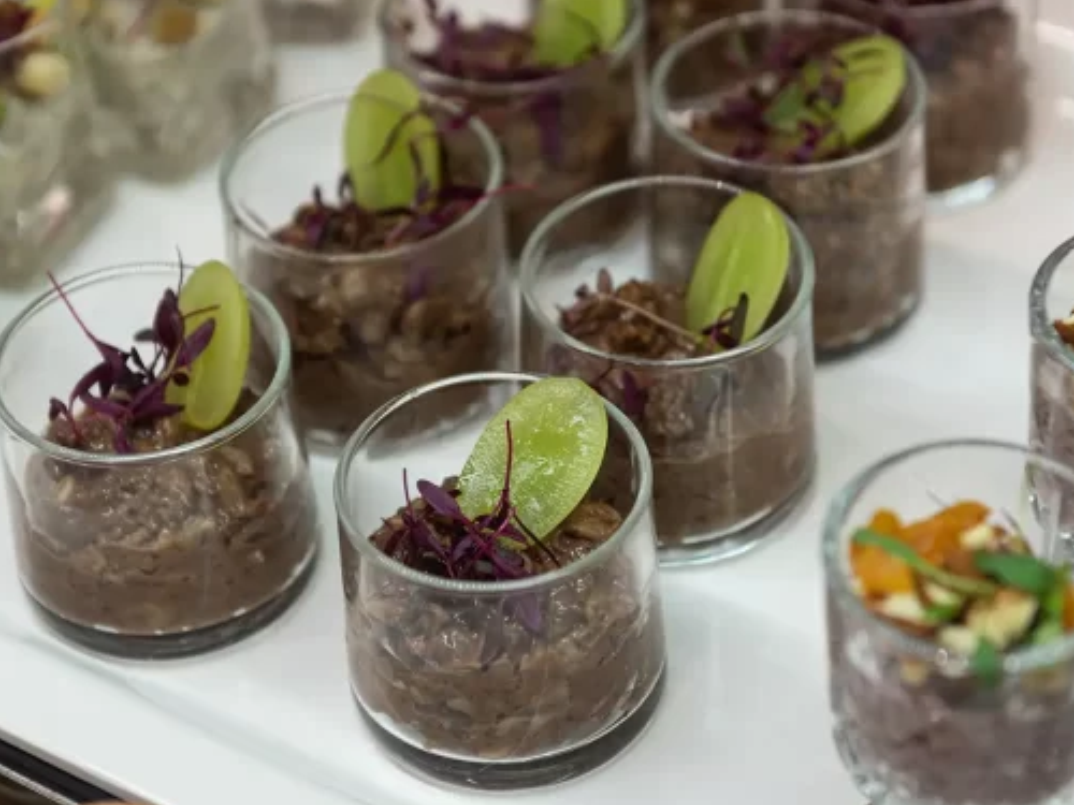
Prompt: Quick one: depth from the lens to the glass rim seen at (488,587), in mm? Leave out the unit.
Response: 530

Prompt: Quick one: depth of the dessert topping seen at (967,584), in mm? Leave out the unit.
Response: 490

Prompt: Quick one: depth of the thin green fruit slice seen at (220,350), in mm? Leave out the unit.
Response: 590

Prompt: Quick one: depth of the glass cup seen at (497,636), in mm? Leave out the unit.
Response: 537

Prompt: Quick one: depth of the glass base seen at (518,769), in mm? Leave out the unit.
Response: 562

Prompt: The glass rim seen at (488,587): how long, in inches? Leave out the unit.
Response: 2.2

